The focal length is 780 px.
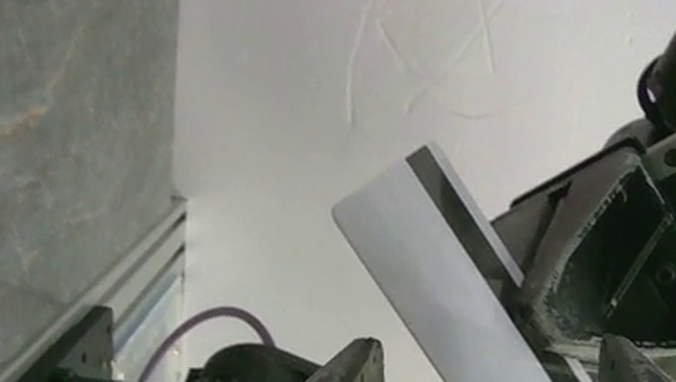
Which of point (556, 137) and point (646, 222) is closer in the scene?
point (646, 222)

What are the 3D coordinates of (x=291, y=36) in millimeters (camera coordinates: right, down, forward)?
(-35, -127, 680)

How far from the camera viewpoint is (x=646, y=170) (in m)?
0.231

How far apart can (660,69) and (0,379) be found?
1.113 ft

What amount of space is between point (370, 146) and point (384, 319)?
6.57 inches

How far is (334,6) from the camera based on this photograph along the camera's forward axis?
2.199 feet

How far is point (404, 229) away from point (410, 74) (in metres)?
0.535

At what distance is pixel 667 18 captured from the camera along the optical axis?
0.644 meters

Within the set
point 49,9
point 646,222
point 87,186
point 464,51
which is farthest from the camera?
point 464,51

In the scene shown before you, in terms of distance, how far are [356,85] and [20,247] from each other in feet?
1.116

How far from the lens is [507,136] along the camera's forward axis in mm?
684

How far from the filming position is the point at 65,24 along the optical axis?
17.34 inches

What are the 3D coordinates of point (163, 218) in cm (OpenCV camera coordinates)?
(-13.6, 2.4, 66.9)

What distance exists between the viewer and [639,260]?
0.211 metres

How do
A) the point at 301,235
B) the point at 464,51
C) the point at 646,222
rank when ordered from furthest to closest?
the point at 301,235 > the point at 464,51 > the point at 646,222

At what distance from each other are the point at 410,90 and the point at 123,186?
0.828 feet

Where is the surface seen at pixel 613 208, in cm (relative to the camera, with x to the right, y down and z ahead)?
(7.9, 0.4, 21.6)

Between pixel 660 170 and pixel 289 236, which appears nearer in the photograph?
pixel 660 170

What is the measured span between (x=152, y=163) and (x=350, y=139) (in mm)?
168

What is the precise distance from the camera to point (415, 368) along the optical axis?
2.459 feet

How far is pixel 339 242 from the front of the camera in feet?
2.382

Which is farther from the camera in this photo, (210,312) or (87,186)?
(210,312)

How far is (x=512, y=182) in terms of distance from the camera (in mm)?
694
